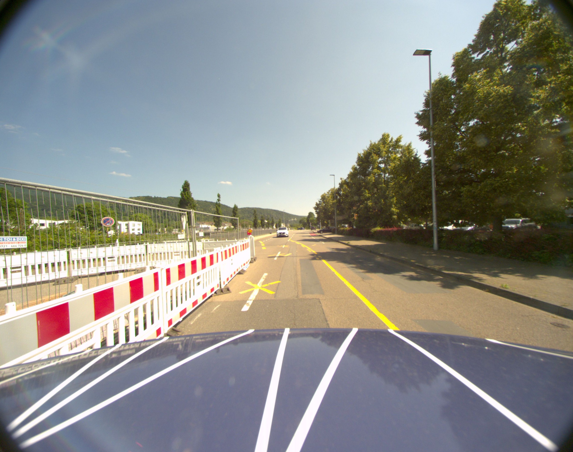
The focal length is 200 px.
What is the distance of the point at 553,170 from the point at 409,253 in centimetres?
552

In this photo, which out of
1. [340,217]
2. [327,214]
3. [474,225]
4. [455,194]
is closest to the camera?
[455,194]

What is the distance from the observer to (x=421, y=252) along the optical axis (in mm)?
10531

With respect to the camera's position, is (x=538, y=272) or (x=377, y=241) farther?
(x=377, y=241)

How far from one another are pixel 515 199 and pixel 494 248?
1.92 m

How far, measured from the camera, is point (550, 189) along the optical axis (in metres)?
7.40

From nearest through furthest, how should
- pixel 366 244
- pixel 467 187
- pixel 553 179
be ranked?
pixel 553 179, pixel 467 187, pixel 366 244

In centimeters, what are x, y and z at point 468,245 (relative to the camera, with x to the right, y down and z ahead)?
(778, 73, 866)

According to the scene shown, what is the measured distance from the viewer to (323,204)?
5013 centimetres

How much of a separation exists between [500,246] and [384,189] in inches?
552

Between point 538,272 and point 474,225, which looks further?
point 474,225

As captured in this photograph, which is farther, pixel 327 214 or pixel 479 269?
pixel 327 214

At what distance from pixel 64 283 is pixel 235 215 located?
25915 millimetres

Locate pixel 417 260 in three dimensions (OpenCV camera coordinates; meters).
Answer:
(5.70, 1.42, 8.85)

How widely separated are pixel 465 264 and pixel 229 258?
8531 millimetres

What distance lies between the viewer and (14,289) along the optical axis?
607 centimetres

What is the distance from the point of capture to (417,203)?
38.5 feet

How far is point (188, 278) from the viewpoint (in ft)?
11.4

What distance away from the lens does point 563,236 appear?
586 centimetres

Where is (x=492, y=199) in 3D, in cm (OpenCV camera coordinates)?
(760, -105, 746)

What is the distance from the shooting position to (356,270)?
758 cm

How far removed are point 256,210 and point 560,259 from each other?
4387cm

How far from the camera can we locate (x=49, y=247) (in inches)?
445
